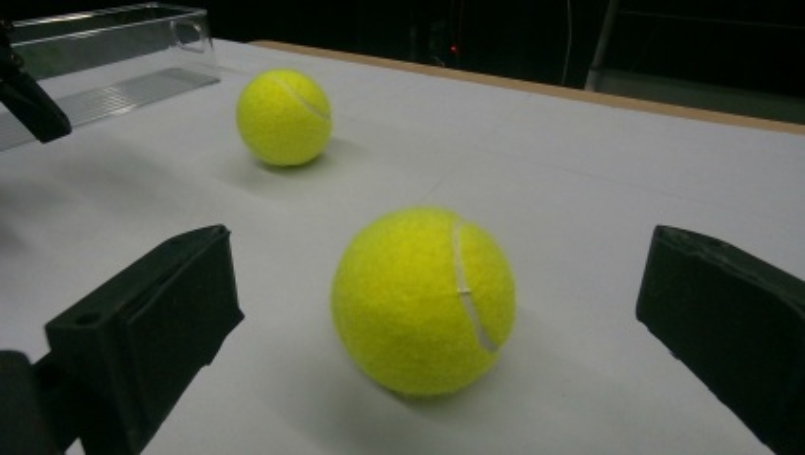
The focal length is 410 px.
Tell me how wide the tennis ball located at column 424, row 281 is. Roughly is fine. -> 0.06 m.
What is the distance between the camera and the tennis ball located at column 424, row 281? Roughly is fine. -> 0.12 m.
